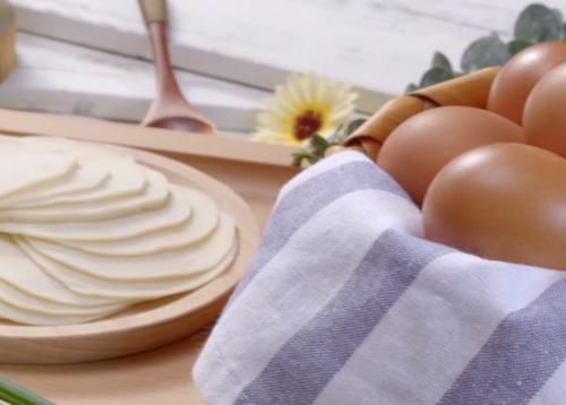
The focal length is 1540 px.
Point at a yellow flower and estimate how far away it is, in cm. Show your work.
Position in the image: (305, 110)
Opposite edges: (254, 135), (354, 93)
Span in pixels = sqrt((354 - 254)^2 + (135 - 93)^2) = 108 px
Physical span: about 6.2 cm
Depth = focal length * physical span / span in pixels = 1540 * 6.2 / 108 = 88.4 cm
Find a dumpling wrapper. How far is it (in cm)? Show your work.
Position in the image: (130, 285)
Opposite edges: (22, 247), (223, 272)
Span in pixels = sqrt((223 - 22)^2 + (272 - 247)^2) = 203 px
Physical span: about 8.7 cm
Depth = focal length * physical span / span in pixels = 1540 * 8.7 / 203 = 66.0 cm
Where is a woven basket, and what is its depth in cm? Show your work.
Position in the image: (420, 103)
Opposite edges: (344, 143), (498, 70)
Span in pixels = sqrt((498 - 344)^2 + (143 - 70)^2) = 170 px
Physical span: about 6.7 cm
Depth = focal length * physical span / span in pixels = 1540 * 6.7 / 170 = 60.7 cm
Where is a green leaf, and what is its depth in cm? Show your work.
Position in the image: (485, 53)
Opposite edges: (461, 63), (506, 45)
Span in pixels = sqrt((506 - 461)^2 + (63 - 45)^2) = 48 px
Physical span: about 2.4 cm
Depth = focal length * physical span / span in pixels = 1540 * 2.4 / 48 = 77.0 cm
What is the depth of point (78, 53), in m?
1.039
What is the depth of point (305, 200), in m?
0.545
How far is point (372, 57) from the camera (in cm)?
100.1
